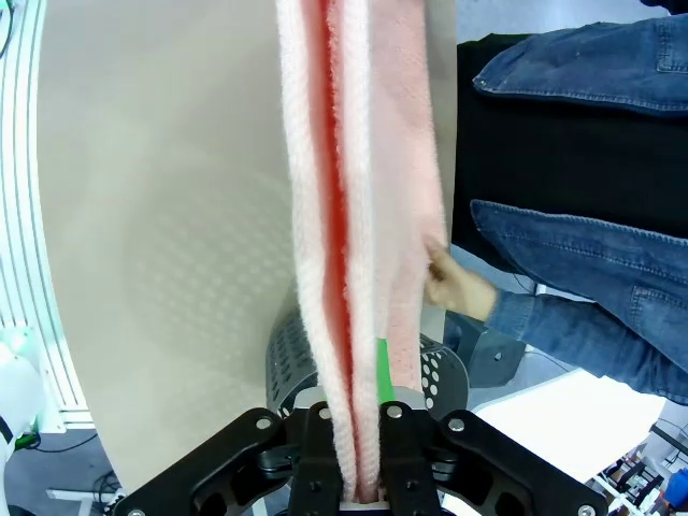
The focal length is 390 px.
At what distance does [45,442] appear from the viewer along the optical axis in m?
1.273

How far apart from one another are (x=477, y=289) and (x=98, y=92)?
1.856 feet

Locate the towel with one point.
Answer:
(344,235)

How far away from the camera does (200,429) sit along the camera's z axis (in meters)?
0.552

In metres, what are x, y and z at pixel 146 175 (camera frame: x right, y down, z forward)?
(-0.250, -0.113, 0.437)

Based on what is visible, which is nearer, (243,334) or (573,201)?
(573,201)

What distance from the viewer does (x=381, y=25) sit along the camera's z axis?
0.445 metres

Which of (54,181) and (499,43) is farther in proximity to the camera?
(499,43)

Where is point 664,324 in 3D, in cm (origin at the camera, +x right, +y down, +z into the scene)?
(33.2, 6.1, 30.3)

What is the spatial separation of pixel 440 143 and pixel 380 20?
20.2 cm

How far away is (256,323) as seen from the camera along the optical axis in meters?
0.536

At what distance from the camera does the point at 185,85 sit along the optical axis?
0.422 metres

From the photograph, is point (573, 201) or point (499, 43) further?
point (499, 43)

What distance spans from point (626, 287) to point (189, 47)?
1.920 ft

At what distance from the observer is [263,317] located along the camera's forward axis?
537 millimetres

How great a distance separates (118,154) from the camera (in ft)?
1.371

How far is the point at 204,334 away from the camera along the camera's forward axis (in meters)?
0.516

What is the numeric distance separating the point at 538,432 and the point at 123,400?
94.0cm
